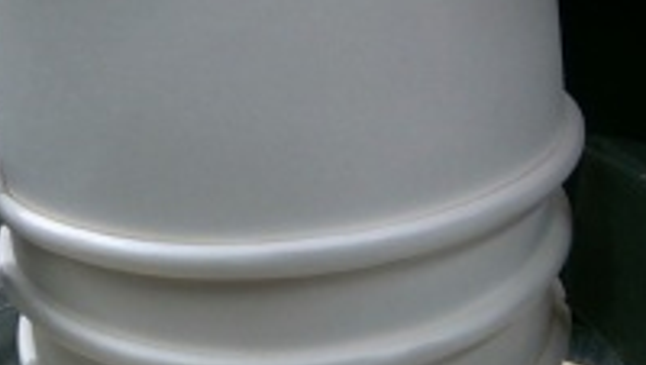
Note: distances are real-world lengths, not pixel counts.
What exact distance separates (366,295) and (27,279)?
0.04 m

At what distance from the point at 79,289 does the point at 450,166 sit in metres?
0.04

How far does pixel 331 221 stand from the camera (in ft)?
0.20

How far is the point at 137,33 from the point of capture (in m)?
0.06

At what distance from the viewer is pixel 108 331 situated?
0.07m

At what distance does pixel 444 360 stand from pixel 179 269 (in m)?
0.03

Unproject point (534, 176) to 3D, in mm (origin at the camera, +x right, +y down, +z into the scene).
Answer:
(20, -1, 73)

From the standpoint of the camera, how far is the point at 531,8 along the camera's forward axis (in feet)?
0.23

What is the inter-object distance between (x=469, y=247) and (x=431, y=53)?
0.02 meters

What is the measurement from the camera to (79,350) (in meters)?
0.07

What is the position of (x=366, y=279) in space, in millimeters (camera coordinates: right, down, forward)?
(4, 8, 65)

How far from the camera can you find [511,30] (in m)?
0.07

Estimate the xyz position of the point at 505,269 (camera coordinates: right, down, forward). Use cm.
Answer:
(1.8, 0.8, 7.3)

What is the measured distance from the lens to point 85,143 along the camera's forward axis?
6.2cm

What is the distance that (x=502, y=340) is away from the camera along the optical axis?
0.08 meters

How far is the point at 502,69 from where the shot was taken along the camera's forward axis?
67 millimetres
